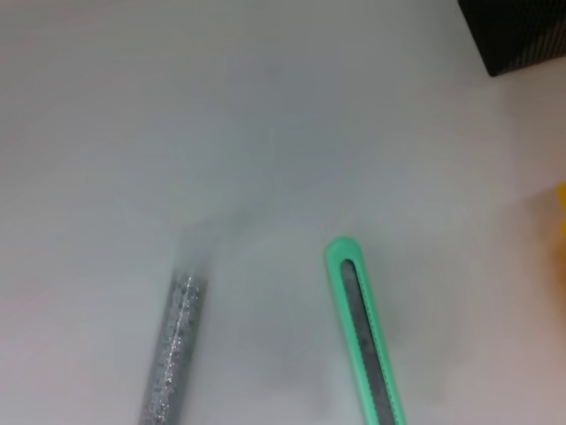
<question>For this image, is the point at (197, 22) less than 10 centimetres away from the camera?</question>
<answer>no</answer>
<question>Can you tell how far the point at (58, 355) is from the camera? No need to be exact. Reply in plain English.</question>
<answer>Roughly 21 centimetres from the viewpoint.</answer>
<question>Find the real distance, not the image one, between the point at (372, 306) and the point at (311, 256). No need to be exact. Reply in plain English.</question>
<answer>The distance is about 3 centimetres.</answer>
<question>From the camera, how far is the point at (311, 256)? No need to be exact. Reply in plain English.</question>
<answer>23 centimetres.</answer>
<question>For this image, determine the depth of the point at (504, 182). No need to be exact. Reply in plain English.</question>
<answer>Maybe 24 centimetres.</answer>
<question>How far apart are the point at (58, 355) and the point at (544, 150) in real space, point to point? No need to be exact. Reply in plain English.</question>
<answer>approx 22 centimetres</answer>
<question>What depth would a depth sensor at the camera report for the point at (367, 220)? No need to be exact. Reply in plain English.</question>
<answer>Roughly 23 centimetres from the viewpoint.</answer>
